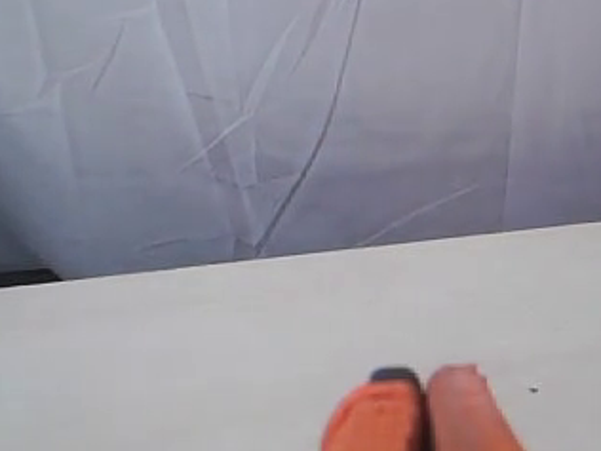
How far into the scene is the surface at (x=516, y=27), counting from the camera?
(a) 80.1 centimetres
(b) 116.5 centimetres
a
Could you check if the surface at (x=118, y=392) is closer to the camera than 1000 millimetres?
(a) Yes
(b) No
a
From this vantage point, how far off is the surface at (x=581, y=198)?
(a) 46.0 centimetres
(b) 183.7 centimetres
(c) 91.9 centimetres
c
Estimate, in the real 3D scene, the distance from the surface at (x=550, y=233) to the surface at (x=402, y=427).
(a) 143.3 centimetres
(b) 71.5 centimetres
b
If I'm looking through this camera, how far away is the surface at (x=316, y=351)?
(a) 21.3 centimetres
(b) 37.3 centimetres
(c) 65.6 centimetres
c
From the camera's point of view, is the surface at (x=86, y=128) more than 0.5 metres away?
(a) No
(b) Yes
b
